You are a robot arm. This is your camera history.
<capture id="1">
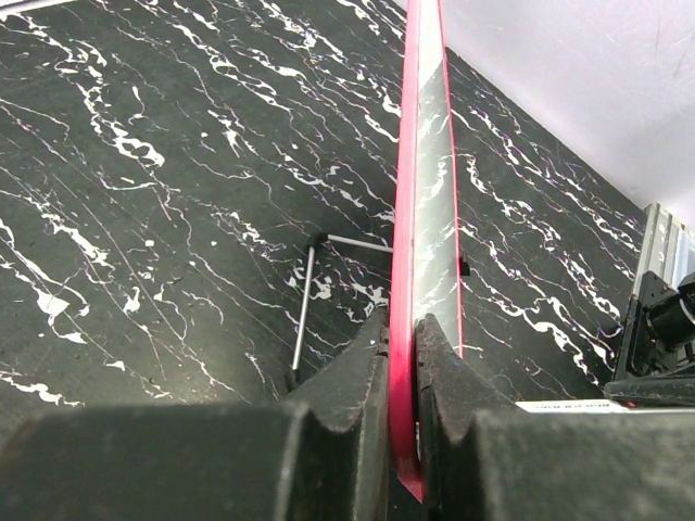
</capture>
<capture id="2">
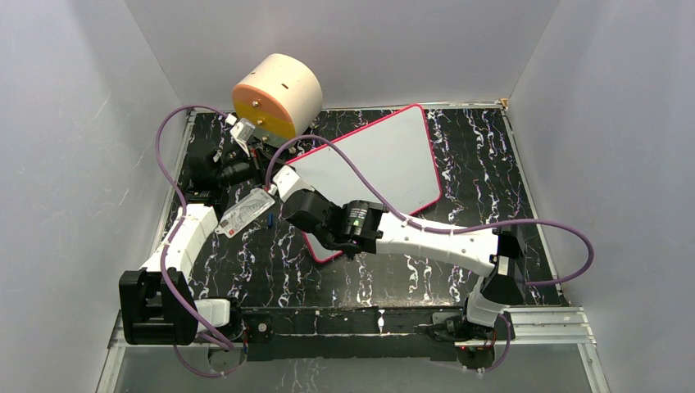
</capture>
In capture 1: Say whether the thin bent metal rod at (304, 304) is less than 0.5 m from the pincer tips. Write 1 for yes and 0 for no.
1
